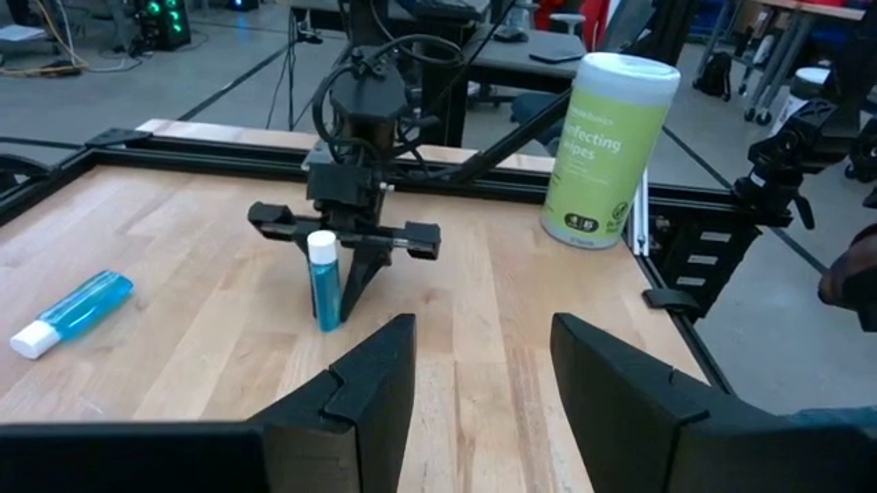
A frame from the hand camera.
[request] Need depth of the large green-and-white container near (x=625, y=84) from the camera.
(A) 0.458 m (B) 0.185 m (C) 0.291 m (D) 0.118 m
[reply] (A)
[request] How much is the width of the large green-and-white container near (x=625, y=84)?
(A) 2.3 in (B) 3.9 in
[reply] (B)
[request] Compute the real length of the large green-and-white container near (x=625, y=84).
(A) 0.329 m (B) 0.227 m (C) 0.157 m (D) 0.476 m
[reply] (B)
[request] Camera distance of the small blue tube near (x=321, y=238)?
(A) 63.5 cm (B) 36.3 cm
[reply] (B)
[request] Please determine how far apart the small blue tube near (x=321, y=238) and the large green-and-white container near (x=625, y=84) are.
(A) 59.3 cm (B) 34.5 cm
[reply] (B)
